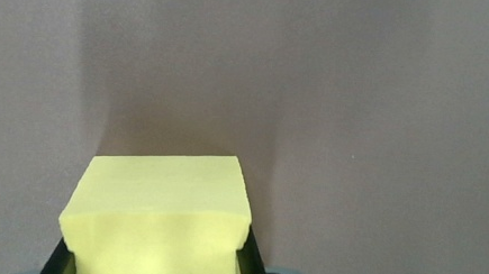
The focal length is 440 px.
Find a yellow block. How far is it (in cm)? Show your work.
Position in the image: (154, 227)
Edges: (75, 254), (234, 254)
Apparent span = 234 − 75 = 159 px
True span ≈ 4.8 cm
Distance from the camera = focal length × true span ÷ apparent span = 440 × 4.8 ÷ 159 = 13.3 cm
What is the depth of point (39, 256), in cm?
19.2
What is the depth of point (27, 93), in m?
0.185
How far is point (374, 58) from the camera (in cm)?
18.4
